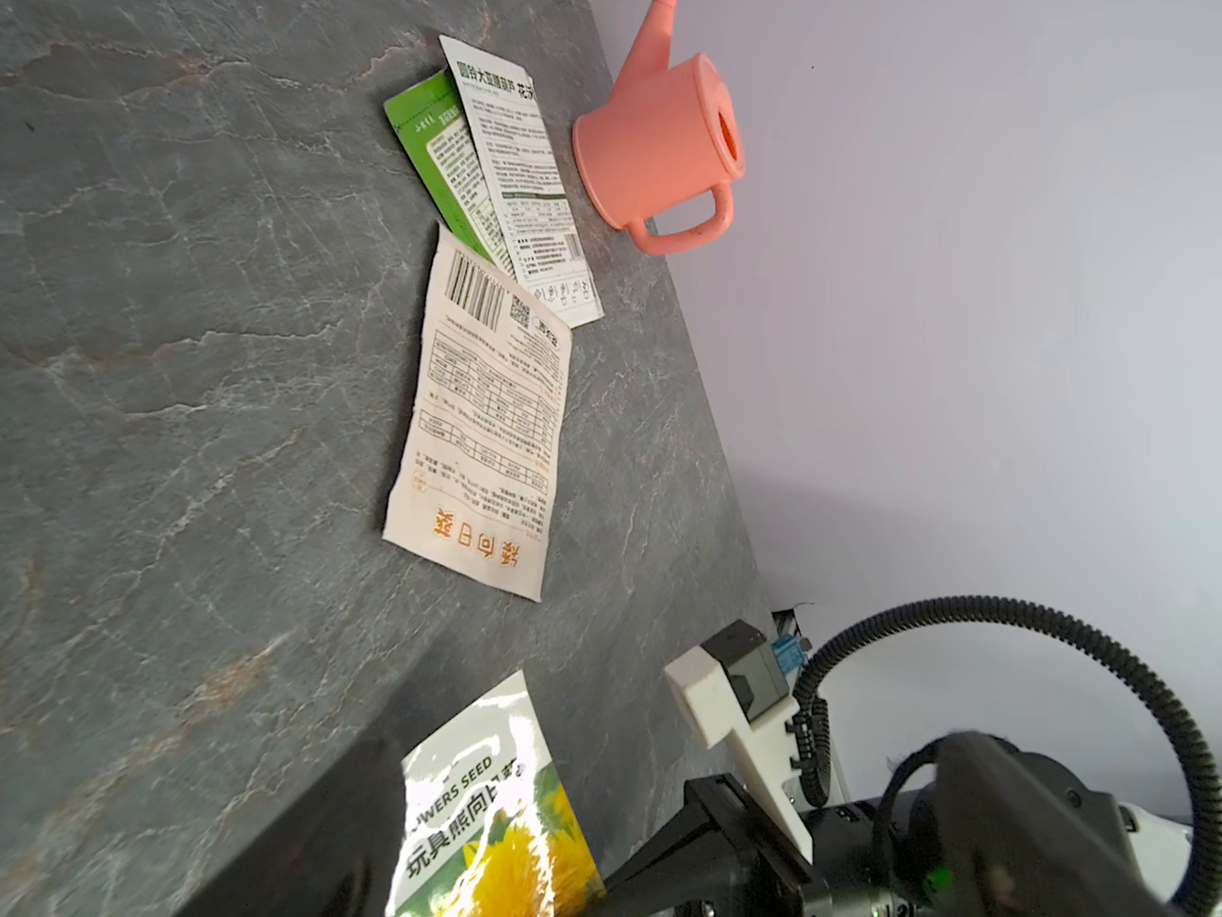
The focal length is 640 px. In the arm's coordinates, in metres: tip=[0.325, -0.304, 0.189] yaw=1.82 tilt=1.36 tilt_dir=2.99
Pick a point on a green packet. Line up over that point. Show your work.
Green packet: at (427, 116)
Where the gripper would land: (62, 838)
Gap right in the picture: about 0.009 m
Gap up in the picture: about 0.319 m
Picture right, in the arm's axes = (cos(yaw), sin(yaw)) = (cos(1.82), sin(1.82)) = (-0.247, 0.969)
Picture up, in the arm's axes = (-sin(yaw), cos(yaw)) = (-0.969, -0.247)
Move = gap right * picture right + gap up * picture up = 0.009 * (-0.247, 0.969) + 0.319 * (-0.969, -0.247) = (-0.311, -0.070) m
New position = tip + move = (0.325, -0.304) + (-0.311, -0.070) = (0.014, -0.374) m
Distance to move = sqrt((-0.311)^2 + (-0.070)^2) = 0.319 m
Lined up before the move (within 0.02 m)? 0.319 >= 0.02, so no
